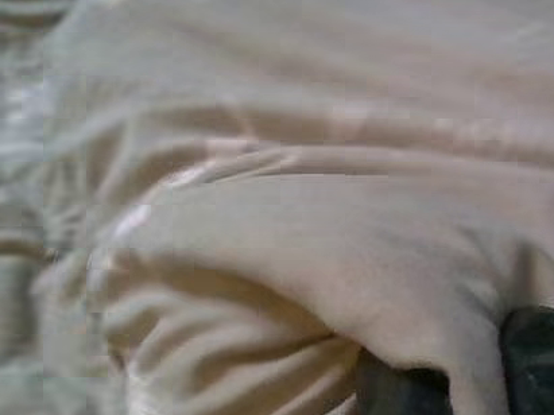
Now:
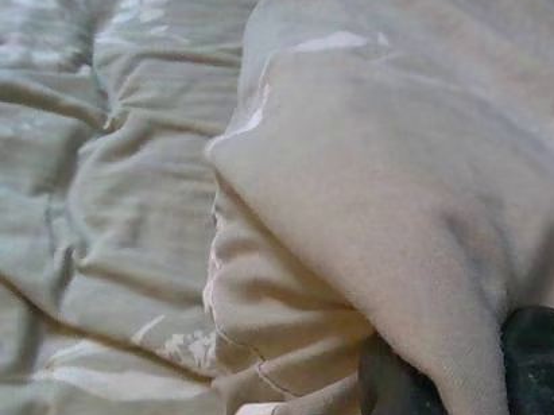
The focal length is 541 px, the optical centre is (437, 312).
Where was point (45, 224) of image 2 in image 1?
[35, 398]
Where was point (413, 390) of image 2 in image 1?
on the gripper
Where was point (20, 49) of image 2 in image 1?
out of view
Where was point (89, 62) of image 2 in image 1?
out of view
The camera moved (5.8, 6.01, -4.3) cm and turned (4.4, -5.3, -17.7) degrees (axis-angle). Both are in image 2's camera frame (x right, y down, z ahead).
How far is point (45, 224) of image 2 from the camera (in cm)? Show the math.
Match in image 1: (35, 398)
Lens distortion: too large to triangulate
Depth by eye ≈ 34.0 cm
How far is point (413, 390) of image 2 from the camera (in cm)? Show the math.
Match in image 1: it moves with the camera, so can't triangulate
Depth by eye ≈ 6.6 cm
